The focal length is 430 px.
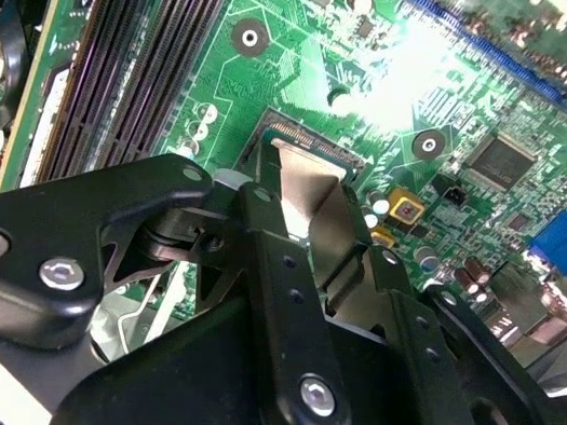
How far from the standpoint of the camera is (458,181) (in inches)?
6.64

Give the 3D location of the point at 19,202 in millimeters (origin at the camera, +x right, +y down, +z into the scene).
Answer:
(-47, -2, 74)

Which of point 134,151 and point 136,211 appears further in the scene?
point 134,151

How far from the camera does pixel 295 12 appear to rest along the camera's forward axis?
0.136 meters

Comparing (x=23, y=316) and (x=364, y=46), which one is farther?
(x=364, y=46)

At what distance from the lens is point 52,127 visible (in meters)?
0.139

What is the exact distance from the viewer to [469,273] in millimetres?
185

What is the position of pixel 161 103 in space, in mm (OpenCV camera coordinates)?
(-42, -37, 144)

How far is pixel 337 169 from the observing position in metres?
0.158

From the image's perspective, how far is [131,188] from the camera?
9.2cm

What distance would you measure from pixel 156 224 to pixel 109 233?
20mm

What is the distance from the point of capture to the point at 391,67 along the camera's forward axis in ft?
0.479

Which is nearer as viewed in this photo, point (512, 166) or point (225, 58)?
point (225, 58)

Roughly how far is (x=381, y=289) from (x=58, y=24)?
0.105m

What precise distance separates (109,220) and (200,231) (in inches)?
1.15

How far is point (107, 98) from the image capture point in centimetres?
14.3

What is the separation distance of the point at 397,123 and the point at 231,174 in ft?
0.218
